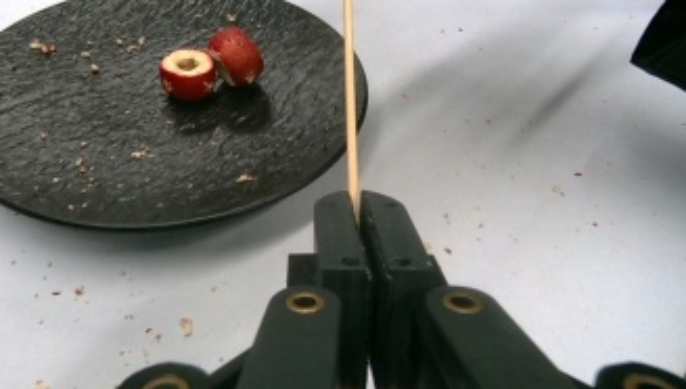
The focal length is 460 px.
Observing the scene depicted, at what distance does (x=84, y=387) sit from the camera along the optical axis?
147 mm

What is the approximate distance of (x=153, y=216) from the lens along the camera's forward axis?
0.173 metres

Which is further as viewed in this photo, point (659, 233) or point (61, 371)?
point (659, 233)

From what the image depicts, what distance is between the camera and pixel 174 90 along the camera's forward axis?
231 millimetres

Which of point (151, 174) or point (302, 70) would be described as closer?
point (151, 174)

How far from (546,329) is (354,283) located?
0.140 meters

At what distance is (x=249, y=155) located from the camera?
21.5cm

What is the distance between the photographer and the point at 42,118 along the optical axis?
0.214 meters

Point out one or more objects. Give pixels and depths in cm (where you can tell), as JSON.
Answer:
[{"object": "black round plate", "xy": [72, 164], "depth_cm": 19.6}, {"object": "thin wooden skewer", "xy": [348, 80]}]

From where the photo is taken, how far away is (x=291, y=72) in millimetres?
262

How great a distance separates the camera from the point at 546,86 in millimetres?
309

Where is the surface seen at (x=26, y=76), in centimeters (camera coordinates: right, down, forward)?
(-16.8, -6.3, 22.9)

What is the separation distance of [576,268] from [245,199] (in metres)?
0.149

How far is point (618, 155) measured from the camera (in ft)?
0.878

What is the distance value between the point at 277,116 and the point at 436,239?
10.2cm

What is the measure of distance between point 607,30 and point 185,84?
0.327m

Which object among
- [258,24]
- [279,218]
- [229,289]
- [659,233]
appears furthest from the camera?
[258,24]

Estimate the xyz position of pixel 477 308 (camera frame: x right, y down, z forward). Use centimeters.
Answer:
(2.0, 1.8, 7.1)
